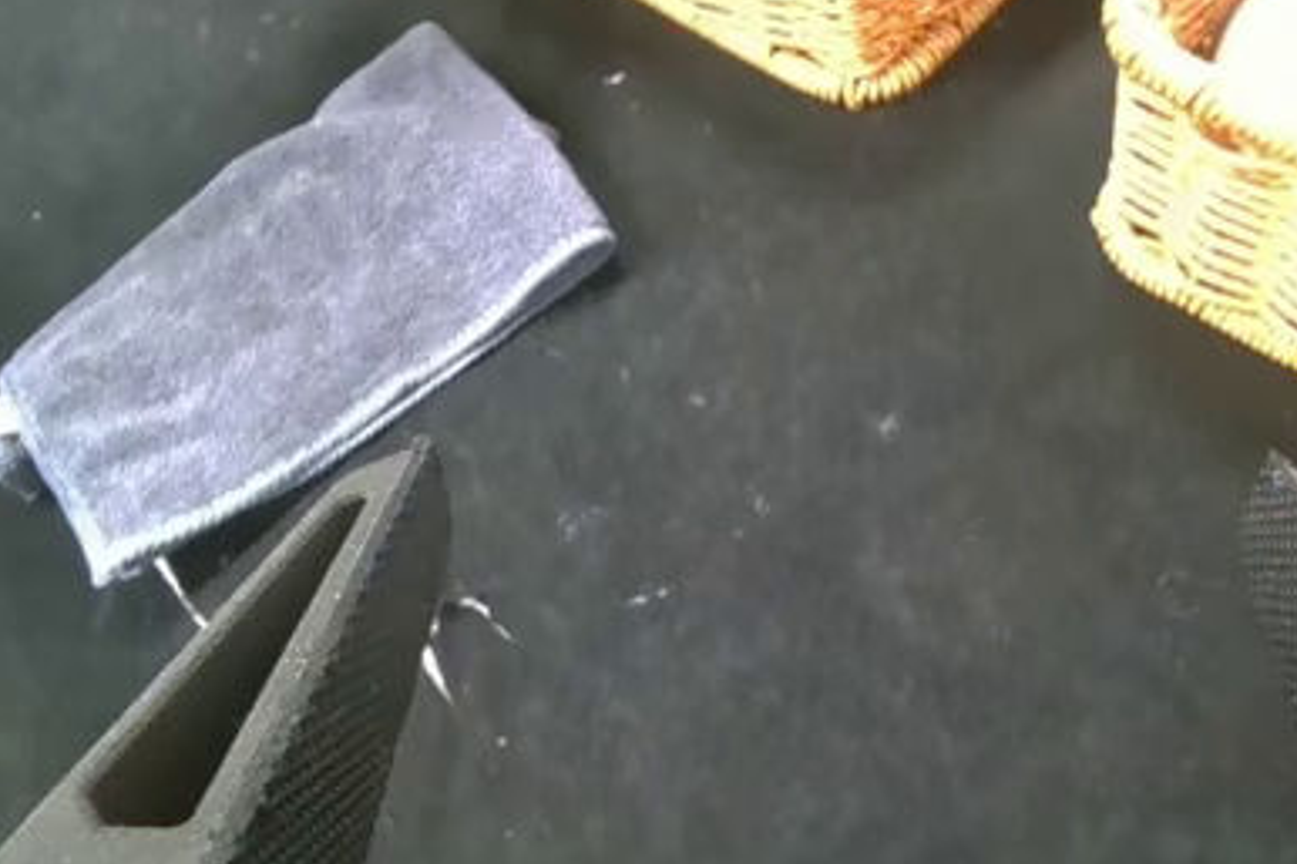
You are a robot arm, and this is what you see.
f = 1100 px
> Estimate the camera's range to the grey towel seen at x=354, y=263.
31.3 cm
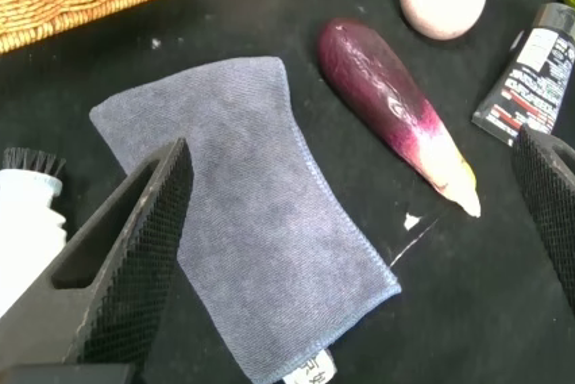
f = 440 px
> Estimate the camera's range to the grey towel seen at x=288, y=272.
23.4 cm
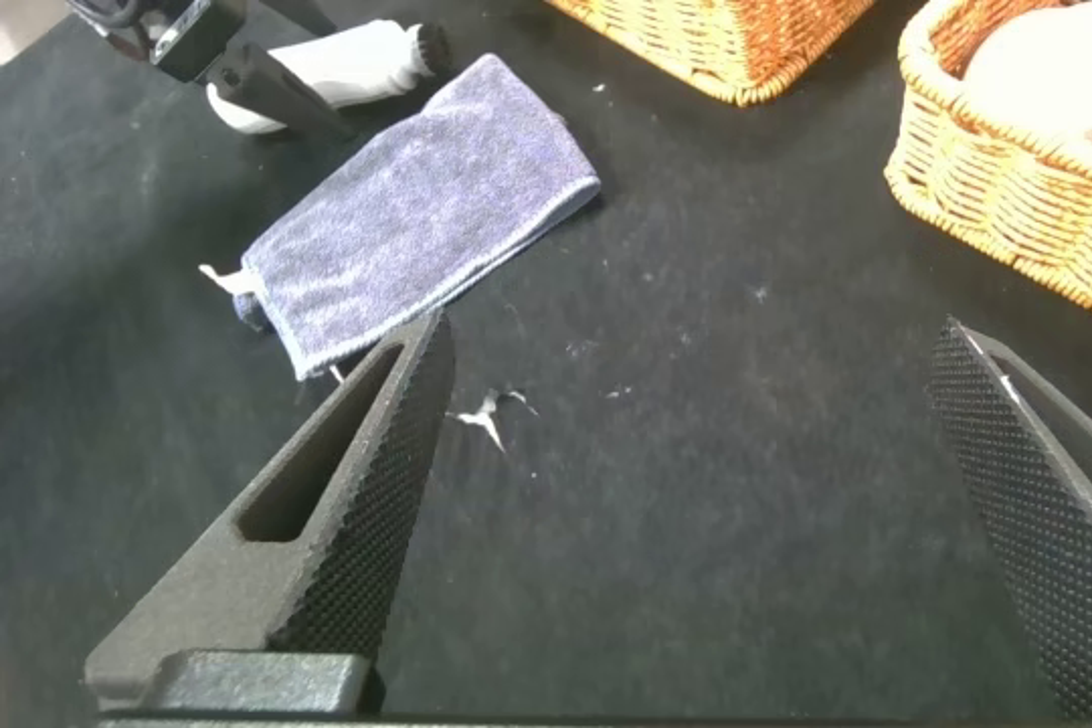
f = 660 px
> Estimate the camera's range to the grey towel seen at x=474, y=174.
32.1 cm
